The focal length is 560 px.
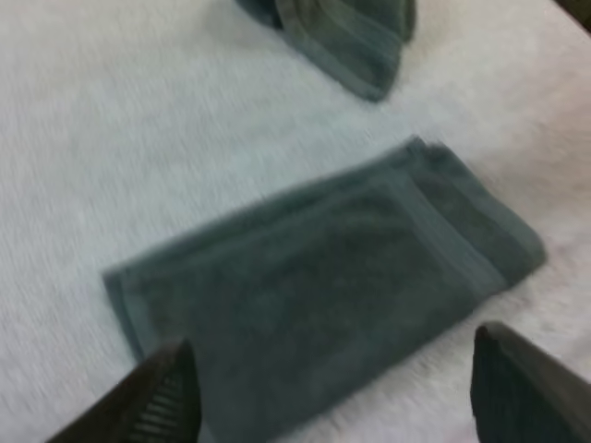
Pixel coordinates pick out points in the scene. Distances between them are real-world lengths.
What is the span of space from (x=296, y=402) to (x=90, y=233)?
147 mm

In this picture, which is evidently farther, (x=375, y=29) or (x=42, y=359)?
(x=375, y=29)

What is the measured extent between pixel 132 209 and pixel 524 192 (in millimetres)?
256

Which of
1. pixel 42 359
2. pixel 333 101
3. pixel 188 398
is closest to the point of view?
pixel 188 398

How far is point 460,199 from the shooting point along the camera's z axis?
373 millimetres

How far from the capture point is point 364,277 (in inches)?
13.19

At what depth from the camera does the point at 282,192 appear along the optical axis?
35.0 cm

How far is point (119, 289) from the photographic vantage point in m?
0.30

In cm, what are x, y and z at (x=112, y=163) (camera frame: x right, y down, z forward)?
(-11.5, -4.0, 33.5)

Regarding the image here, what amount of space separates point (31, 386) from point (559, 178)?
35.1cm

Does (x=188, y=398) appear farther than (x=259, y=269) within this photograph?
No

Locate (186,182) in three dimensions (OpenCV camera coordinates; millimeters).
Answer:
(-72, -30, 340)

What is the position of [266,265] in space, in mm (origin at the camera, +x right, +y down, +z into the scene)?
(-23, 20, 326)

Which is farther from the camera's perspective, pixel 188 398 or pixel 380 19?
pixel 380 19

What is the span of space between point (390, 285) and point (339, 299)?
3.3 cm

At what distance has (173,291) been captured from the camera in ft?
1.02

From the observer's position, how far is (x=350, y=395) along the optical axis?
0.30 metres

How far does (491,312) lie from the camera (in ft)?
1.12

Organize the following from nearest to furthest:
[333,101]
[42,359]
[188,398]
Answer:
[188,398]
[42,359]
[333,101]

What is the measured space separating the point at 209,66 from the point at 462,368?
0.25 m

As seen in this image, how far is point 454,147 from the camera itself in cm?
39.1

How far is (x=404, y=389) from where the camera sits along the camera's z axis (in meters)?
0.31

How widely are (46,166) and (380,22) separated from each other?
9.66 inches
